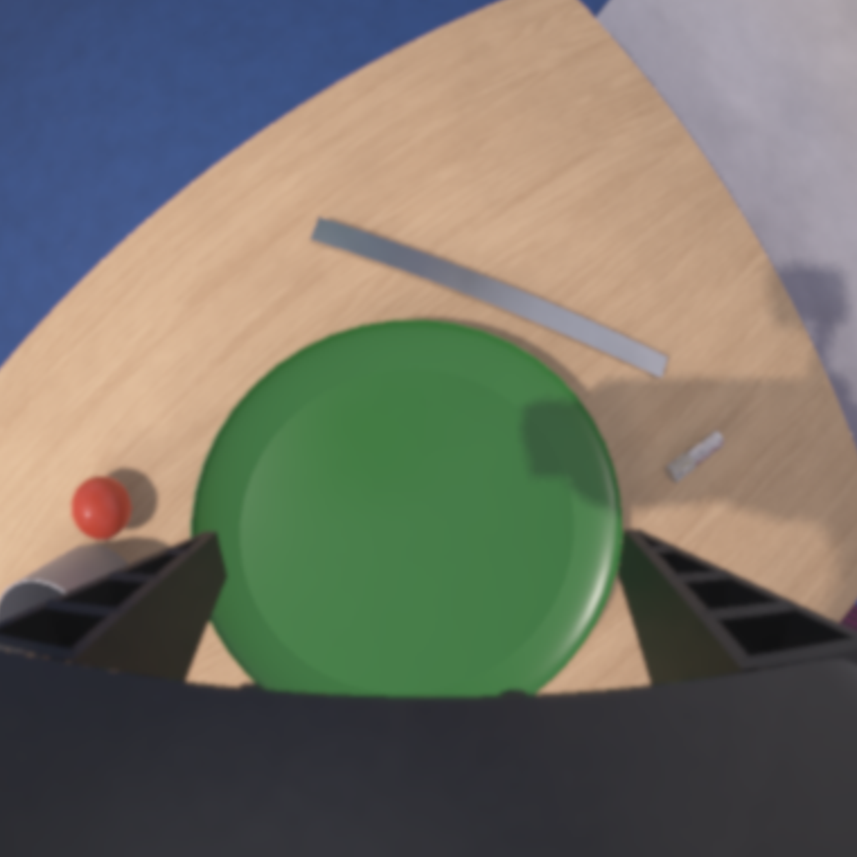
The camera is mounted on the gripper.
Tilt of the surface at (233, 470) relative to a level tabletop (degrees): 24°
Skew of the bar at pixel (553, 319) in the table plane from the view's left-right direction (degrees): 19°
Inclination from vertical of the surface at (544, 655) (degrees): 63°
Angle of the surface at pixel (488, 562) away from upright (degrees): 90°
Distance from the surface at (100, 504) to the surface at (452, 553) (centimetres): 22.0 cm
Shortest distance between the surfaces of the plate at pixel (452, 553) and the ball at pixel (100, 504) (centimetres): 4.1 cm
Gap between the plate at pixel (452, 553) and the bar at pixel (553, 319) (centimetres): 2.2 cm
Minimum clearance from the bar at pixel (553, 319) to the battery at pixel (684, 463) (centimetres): 5.8 cm
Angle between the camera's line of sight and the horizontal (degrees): 80°
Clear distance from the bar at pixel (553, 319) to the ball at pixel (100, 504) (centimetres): 18.7 cm
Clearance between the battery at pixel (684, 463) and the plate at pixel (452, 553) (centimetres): 4.8 cm
